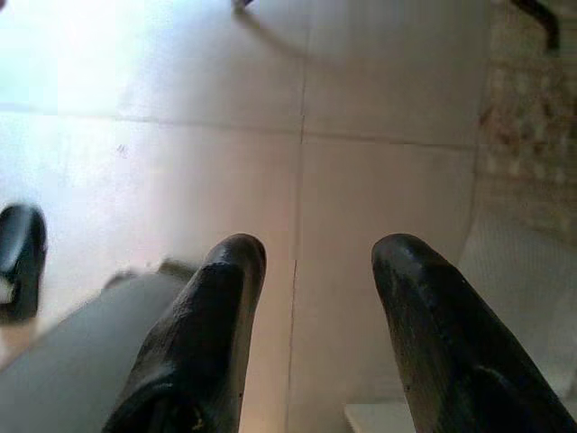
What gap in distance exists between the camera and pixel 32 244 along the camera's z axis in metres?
0.587

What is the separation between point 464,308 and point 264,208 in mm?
579

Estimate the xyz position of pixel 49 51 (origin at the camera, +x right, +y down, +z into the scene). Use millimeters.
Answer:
(-387, -262, 588)

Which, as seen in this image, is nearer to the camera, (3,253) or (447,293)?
(447,293)

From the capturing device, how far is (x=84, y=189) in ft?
1.958

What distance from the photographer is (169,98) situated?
612 mm

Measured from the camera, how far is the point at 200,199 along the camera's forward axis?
0.622m

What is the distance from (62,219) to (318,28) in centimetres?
54.8

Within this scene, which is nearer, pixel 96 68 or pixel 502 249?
pixel 96 68

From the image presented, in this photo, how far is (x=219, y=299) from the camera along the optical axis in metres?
0.065

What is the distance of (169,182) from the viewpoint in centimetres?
61.4

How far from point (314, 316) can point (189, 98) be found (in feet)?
1.447

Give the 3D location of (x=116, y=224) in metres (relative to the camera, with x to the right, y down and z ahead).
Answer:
(-0.285, 0.019, 0.606)

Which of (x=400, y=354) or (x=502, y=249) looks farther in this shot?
(x=502, y=249)

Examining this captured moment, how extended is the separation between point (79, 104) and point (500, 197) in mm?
788

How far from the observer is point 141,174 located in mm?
608

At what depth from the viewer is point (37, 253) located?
588mm
